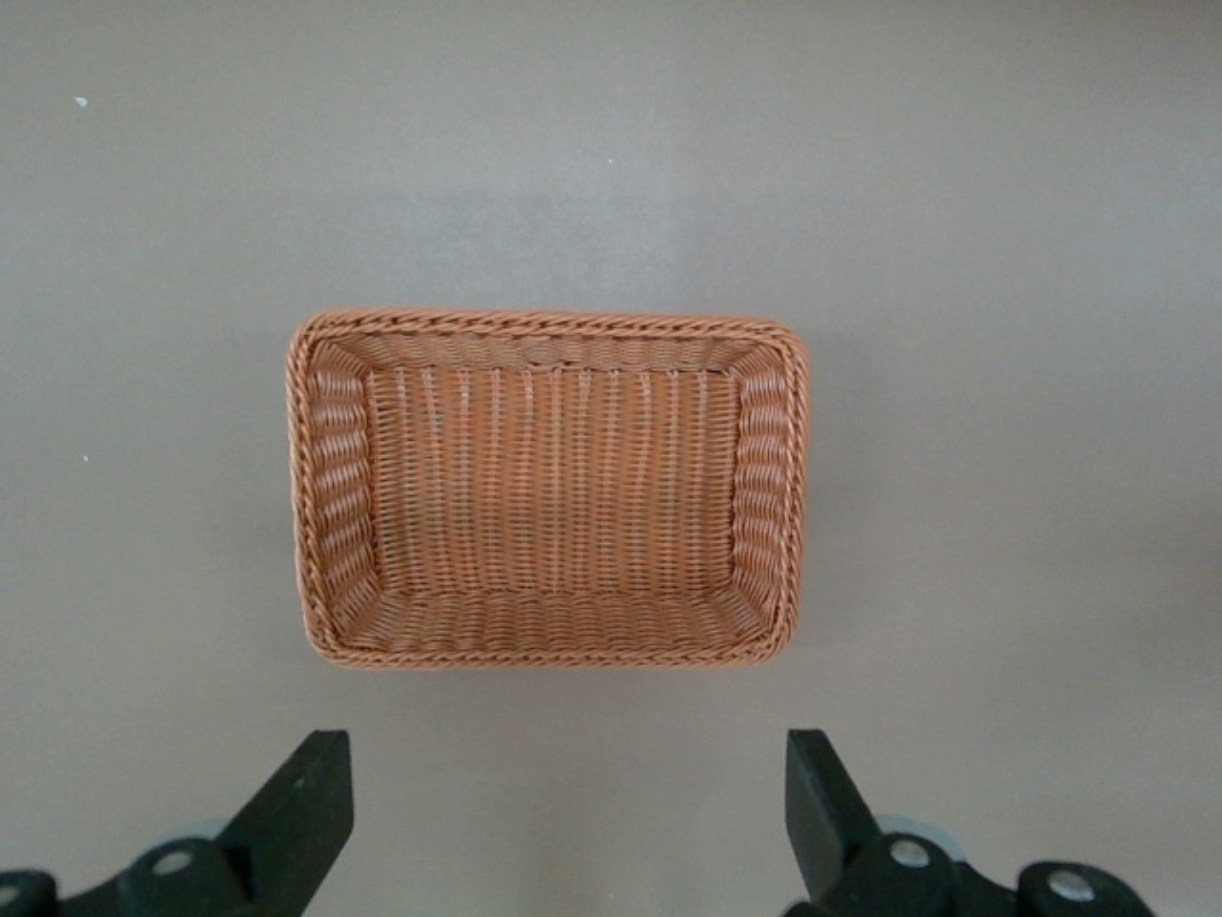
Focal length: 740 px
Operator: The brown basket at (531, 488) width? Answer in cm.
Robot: 24 centimetres
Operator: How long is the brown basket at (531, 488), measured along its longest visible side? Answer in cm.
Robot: 34 centimetres
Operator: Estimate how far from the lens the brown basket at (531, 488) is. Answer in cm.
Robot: 55 centimetres
